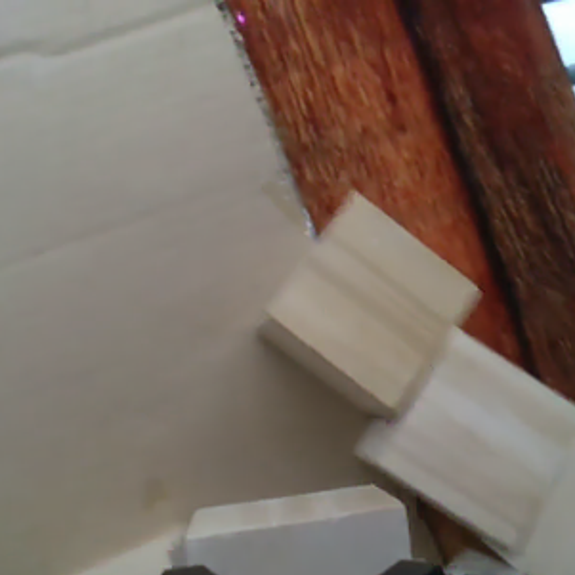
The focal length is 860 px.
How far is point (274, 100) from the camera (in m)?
0.388
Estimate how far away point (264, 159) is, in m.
0.381
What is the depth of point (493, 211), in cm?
38.8
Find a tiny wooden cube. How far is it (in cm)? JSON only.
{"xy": [367, 308], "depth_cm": 31.9}
